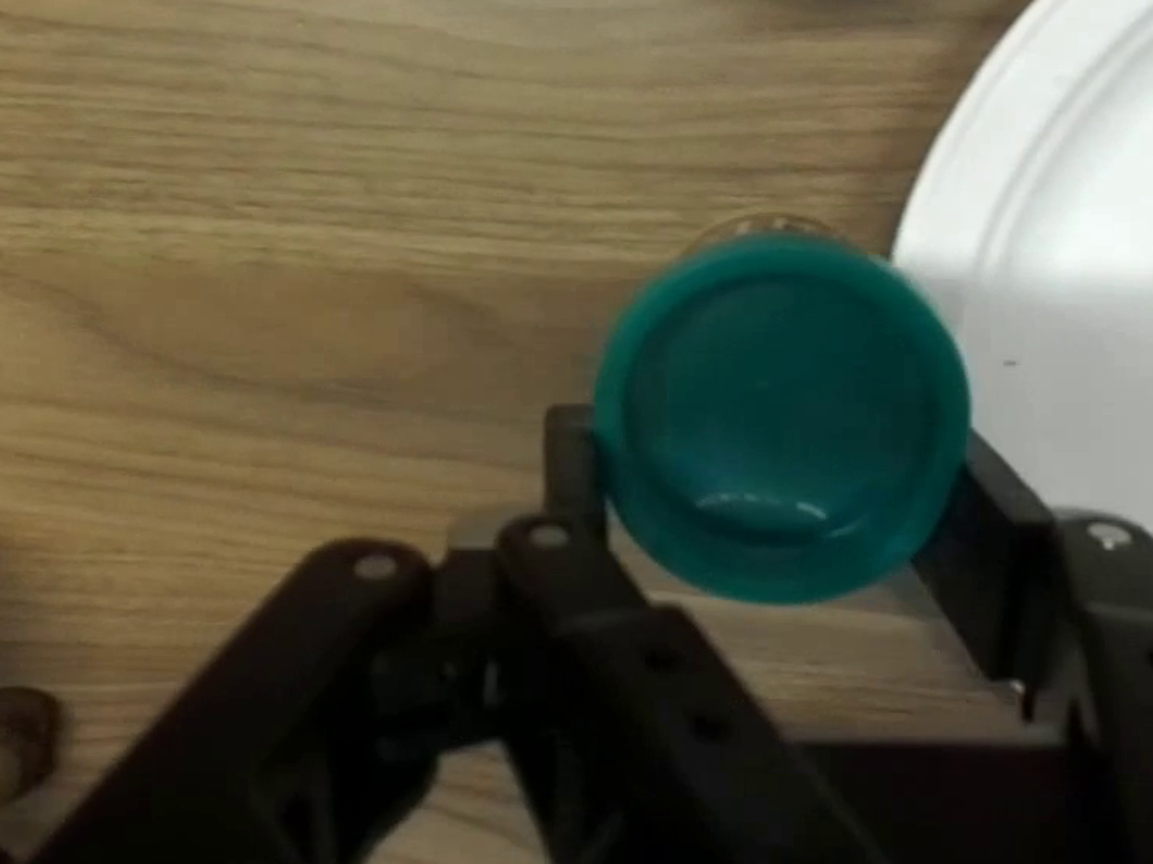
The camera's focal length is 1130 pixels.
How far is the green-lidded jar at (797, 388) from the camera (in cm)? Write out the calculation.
Physical size ≈ 5.1 cm
Endpoints: (681, 578), (877, 259)
Size in the image = √((877 - 681)² + (578 - 259)²) = 374 px
Depth = focal length × physical size / size in the image = 1130 × 5.1 / 374 = 15.4 cm
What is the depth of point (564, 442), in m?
0.152
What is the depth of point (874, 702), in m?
0.277
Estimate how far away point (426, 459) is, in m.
0.280
